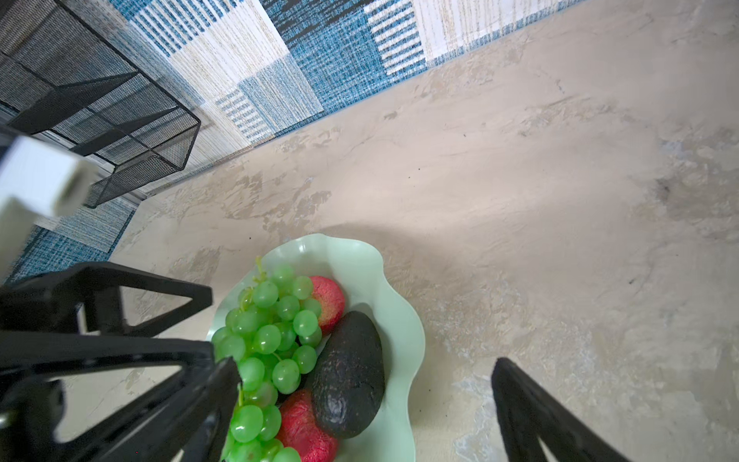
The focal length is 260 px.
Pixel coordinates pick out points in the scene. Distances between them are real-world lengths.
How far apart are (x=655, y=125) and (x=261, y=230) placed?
47.8cm

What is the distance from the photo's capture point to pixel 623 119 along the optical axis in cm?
25.2

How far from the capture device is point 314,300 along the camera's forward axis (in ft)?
0.776

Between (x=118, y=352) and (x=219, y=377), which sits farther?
(x=118, y=352)

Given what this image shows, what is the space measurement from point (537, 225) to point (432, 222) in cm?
9.8

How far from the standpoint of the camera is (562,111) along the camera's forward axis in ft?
0.935

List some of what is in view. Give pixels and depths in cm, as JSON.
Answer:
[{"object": "grapes", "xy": [268, 340], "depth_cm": 20.2}, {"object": "avocado", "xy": [347, 380], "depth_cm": 18.9}]

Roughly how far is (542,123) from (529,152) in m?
0.041

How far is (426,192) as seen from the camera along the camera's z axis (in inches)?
12.31

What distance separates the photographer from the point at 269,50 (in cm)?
45.2

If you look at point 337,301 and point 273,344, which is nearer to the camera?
point 273,344

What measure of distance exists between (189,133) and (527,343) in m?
0.643

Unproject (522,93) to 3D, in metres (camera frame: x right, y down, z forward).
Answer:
(0.194, -0.155, 0.321)

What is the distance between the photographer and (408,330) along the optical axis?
18.3 cm

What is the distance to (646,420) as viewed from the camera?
159 millimetres

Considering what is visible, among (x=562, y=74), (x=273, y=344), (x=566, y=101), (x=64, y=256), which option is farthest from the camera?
(x=64, y=256)

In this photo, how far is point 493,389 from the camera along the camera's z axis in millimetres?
95

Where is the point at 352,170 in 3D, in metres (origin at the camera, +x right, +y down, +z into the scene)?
(-0.019, -0.081, 0.391)
